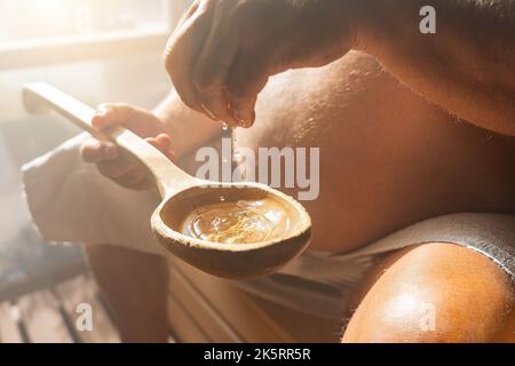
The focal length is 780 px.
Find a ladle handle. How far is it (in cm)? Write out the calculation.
Position in the image: (117, 135)
Opposite edges: (25, 85), (190, 185)
Span in the image = √((190 − 25)² + (185 − 85)²) = 193 px
Physical span ≈ 20.5 cm
Distance = focal length × physical span ÷ span in the image = 780 × 20.5 ÷ 193 = 82.8 cm
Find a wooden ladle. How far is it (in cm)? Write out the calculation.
Position in the image: (188, 199)
Opposite edges: (25, 87), (284, 263)
Span in the image = √((284 − 25)² + (263 − 87)²) = 313 px
Physical span ≈ 27.8 cm
Distance = focal length × physical span ÷ span in the image = 780 × 27.8 ÷ 313 = 69.3 cm
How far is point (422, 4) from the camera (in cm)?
61.3
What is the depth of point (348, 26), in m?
0.634
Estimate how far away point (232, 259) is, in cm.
61.5
